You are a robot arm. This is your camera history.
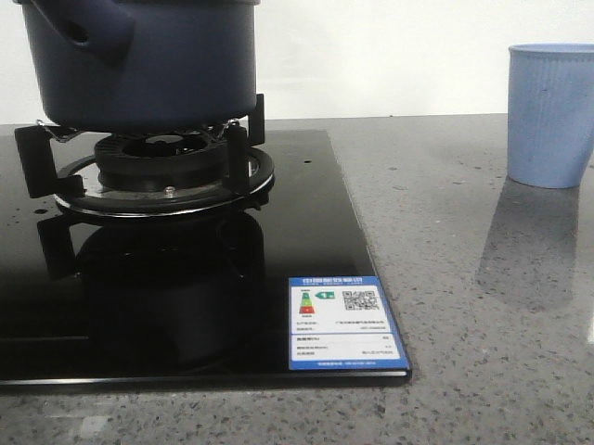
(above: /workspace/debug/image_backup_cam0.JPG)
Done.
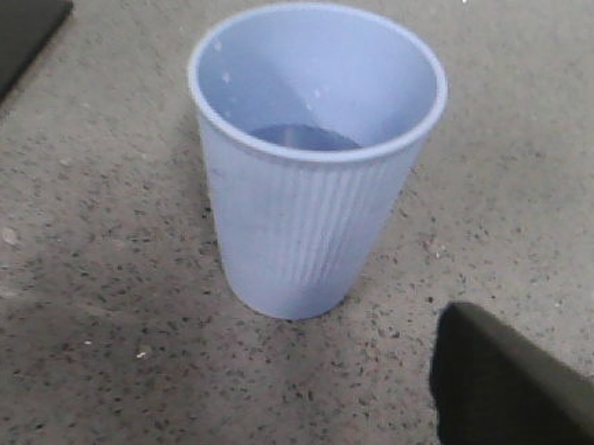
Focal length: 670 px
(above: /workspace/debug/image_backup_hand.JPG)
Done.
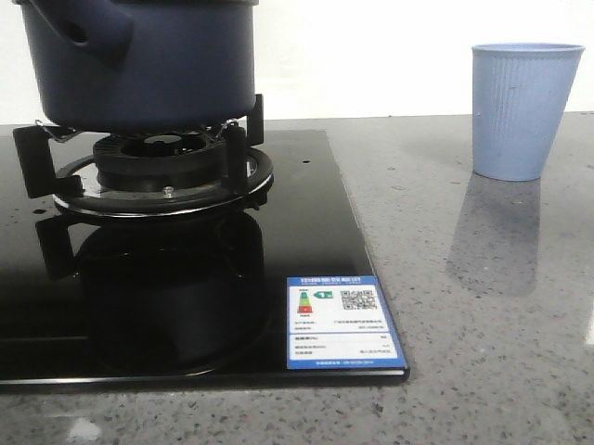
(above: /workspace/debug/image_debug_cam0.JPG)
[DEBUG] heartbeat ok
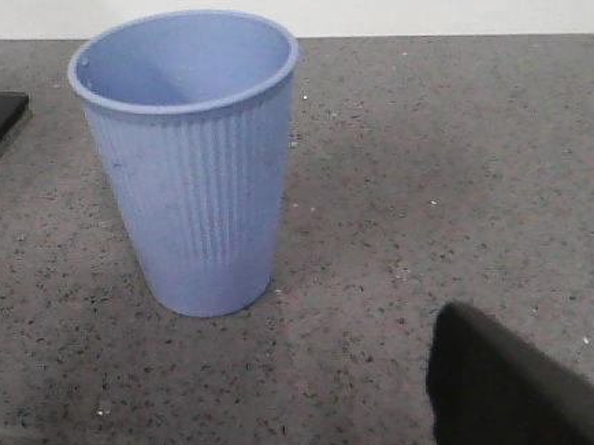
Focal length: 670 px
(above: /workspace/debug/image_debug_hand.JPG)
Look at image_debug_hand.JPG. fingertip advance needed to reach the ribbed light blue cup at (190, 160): 10 cm
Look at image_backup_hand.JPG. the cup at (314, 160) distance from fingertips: 8 cm
